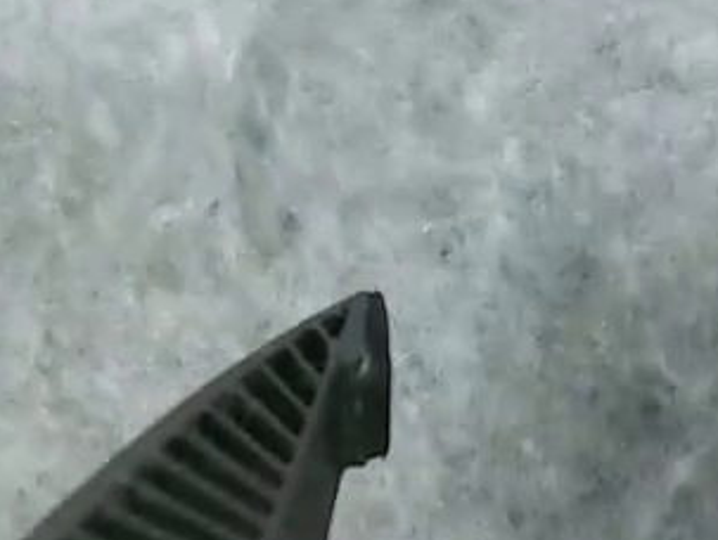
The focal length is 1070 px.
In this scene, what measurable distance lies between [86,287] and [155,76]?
0.041m

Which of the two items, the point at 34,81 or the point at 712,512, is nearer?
the point at 712,512

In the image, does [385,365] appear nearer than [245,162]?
Yes

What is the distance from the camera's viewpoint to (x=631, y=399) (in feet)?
0.555

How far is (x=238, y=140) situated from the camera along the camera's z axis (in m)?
0.195

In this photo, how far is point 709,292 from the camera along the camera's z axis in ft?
0.560

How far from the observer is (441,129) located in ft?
0.616

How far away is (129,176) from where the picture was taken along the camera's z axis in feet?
0.649

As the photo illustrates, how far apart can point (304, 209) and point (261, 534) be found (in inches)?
3.80

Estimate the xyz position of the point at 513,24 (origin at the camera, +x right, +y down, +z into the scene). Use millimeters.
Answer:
(28, -45, 190)

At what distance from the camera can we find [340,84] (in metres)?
0.194

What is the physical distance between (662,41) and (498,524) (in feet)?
0.286

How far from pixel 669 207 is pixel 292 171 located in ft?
0.218

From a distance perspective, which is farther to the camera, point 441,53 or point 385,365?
point 441,53

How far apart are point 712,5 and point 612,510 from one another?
89 millimetres

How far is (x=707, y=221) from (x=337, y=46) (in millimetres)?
74

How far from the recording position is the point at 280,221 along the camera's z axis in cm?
19.0

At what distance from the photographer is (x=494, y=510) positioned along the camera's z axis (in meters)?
0.170

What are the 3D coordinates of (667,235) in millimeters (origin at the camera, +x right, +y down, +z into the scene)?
(51, -5, 175)

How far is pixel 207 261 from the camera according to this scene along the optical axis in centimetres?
19.1

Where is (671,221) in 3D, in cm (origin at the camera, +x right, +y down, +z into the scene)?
(5.2, -0.8, 17.5)
